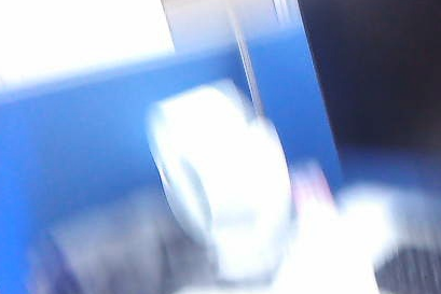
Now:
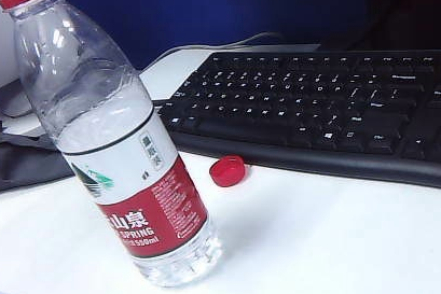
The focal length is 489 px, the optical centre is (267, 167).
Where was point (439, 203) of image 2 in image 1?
out of view
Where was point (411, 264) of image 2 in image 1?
out of view
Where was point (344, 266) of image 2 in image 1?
out of view
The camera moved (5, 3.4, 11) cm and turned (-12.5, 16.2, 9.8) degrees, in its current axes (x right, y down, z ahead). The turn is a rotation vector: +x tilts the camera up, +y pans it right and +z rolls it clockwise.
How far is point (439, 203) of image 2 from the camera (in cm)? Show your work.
Same point in image 1: out of view, so can't triangulate
Estimated depth ~ 35.2 cm
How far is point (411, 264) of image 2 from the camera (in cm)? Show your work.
Same point in image 1: out of view, so can't triangulate
Estimated depth ~ 31.7 cm
